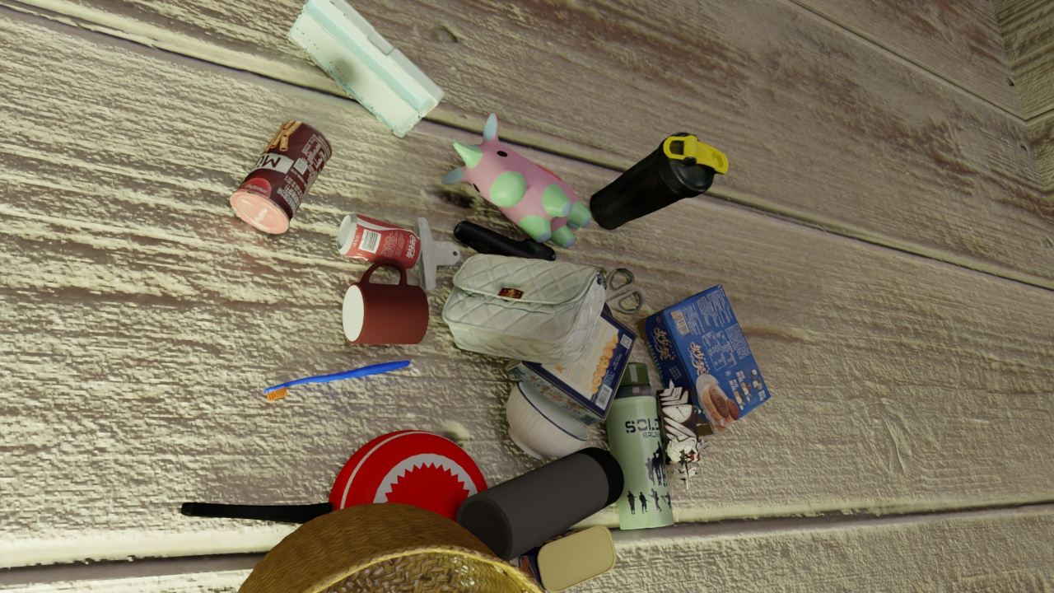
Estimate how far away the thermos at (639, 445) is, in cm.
108.1
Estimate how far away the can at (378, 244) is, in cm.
94.9
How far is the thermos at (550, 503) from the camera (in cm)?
92.9
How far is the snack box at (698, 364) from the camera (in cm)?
121.0
